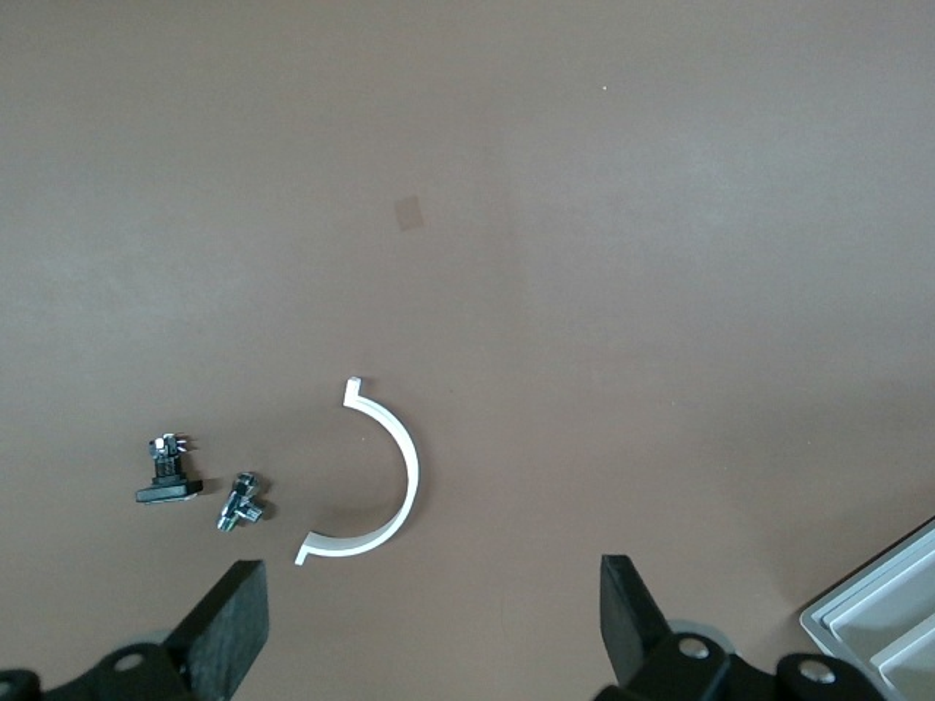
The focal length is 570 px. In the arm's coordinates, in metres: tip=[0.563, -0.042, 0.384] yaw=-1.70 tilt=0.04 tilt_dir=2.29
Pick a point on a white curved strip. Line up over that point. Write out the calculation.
White curved strip: at (323, 546)
Where the gripper would land: (472, 374)
Error right in the image ≈ -0.147 m
Error up in the image ≈ -0.165 m
Image right, in the arm's axes = (cos(yaw), sin(yaw)) = (cos(-1.70), sin(-1.70)) = (-0.129, -0.992)
Image up, in the arm's axes = (-sin(yaw), cos(yaw)) = (0.992, -0.129)
Move = error right · image right + error up · image up = -0.147 · (-0.129, -0.992) + (-0.165) · (0.992, -0.129) = (-0.145, 0.167) m
New position = tip + move = (0.563, -0.042) + (-0.145, 0.167) = (0.418, 0.125) m
Distance to move = √((-0.145)² + 0.167²) = 0.221 m
Lined up before moving (within 0.02 m)? 0.221 ≥ 0.02, so no
